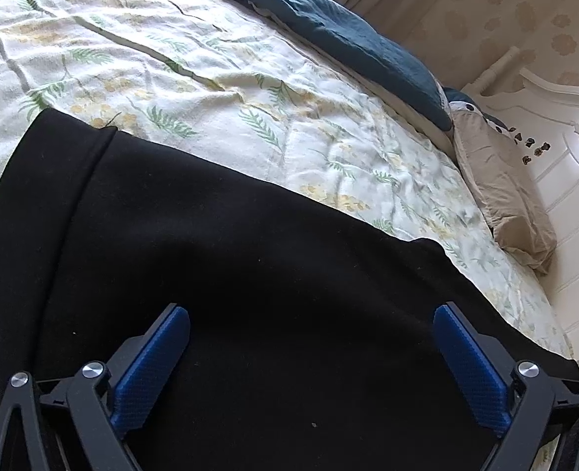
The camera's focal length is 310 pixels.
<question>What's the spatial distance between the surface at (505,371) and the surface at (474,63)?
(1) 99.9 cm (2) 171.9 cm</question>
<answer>(2)</answer>
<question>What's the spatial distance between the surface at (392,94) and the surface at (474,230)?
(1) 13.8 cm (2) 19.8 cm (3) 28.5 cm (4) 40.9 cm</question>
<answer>(4)</answer>
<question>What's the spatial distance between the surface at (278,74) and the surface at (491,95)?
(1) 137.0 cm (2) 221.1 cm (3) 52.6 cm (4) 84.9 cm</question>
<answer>(1)</answer>
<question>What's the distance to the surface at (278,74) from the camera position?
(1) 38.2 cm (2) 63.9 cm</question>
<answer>(1)</answer>
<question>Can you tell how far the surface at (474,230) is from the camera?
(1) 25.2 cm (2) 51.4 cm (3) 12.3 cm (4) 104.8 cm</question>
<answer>(2)</answer>
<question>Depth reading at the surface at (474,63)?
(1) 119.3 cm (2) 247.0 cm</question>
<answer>(1)</answer>
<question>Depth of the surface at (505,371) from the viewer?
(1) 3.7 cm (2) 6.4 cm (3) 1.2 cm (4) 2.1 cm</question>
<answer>(2)</answer>
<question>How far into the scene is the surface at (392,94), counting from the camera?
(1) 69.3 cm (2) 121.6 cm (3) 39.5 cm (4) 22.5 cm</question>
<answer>(1)</answer>
